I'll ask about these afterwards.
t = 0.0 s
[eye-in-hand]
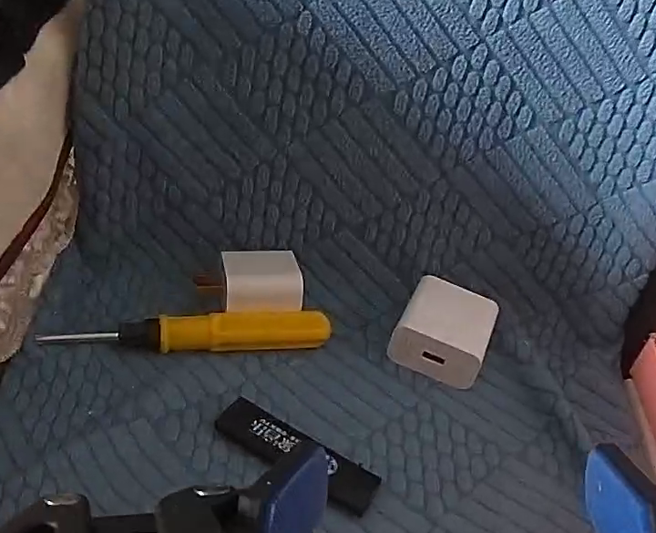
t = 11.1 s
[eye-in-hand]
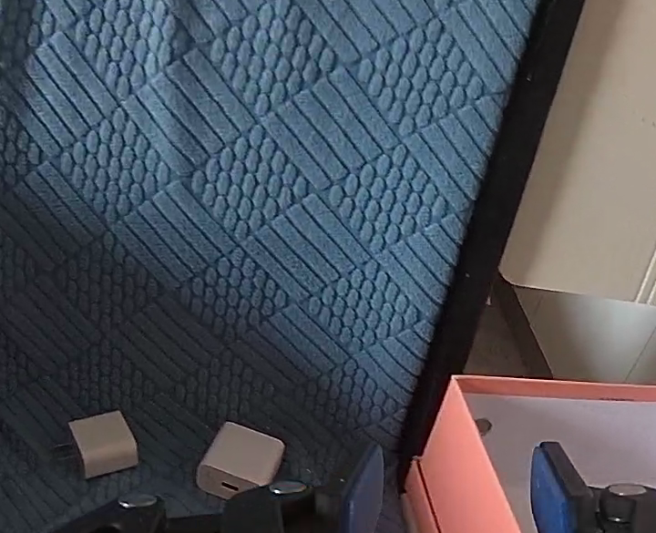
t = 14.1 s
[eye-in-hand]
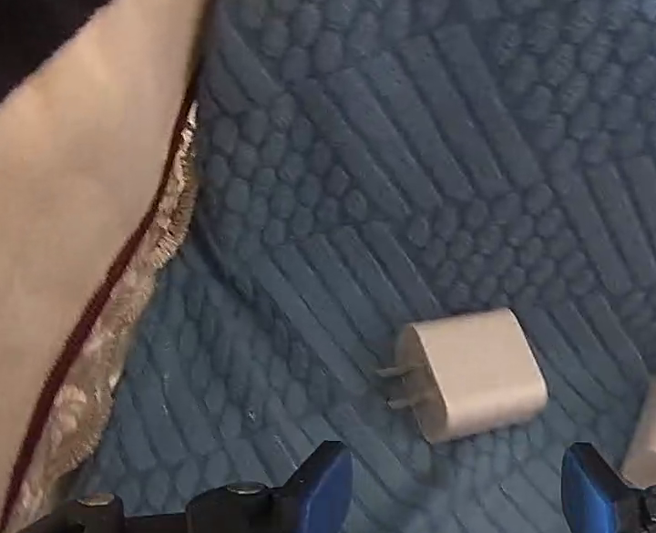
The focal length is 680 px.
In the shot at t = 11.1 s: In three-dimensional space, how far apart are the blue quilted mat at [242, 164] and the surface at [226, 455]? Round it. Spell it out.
Twenty-one centimetres.
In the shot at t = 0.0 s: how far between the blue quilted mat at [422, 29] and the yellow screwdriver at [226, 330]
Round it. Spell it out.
Nineteen centimetres.
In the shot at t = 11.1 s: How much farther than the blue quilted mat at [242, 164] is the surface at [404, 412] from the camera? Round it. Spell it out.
Nine centimetres.
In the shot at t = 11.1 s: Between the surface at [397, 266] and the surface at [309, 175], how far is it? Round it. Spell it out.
Nine centimetres.
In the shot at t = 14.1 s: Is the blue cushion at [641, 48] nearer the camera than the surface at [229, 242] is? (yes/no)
Yes.
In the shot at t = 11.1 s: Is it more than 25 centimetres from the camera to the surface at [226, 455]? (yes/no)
Yes.
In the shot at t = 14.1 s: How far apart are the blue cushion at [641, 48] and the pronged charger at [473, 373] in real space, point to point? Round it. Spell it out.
Twelve centimetres.
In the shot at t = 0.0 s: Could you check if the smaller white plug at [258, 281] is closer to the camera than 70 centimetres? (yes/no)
Yes.
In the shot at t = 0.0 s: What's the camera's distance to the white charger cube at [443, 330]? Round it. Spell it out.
Thirty-seven centimetres.
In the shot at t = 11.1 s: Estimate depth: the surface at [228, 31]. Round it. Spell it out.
Forty centimetres.
